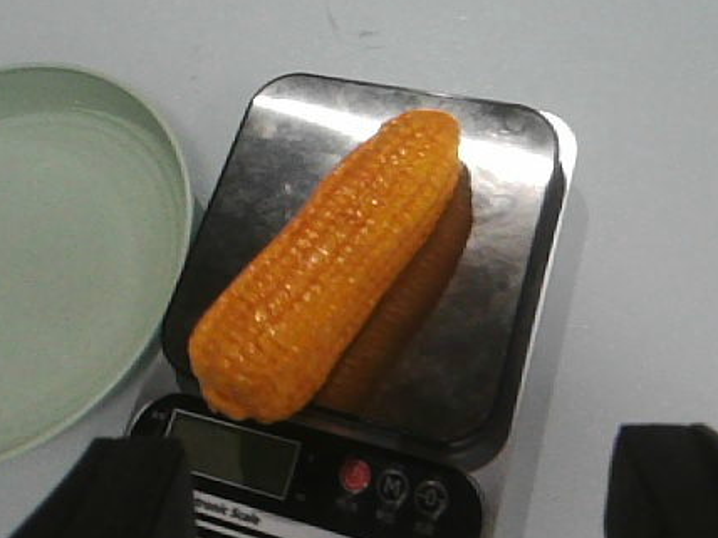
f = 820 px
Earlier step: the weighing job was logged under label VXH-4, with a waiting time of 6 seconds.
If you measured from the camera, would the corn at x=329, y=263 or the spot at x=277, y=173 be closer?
the corn at x=329, y=263
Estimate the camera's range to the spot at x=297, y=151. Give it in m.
0.348 meters
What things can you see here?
There is an orange ear of corn, an electronic scale, part of a green plate, and dark gripper tips at the bottom edge.
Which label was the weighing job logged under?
The weighing job was logged under label VXH-4.
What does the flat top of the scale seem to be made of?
It seems to be made of shiny metal.
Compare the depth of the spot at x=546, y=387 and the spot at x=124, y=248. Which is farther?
the spot at x=124, y=248
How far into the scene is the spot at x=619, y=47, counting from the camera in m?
0.383 meters
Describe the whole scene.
An orange ear of corn lies diagonally on an electronic scale, which sits on a light grey surface. Part of a pale green plate shows on the left. Two dark gripper tips are visible at the bottom corners.
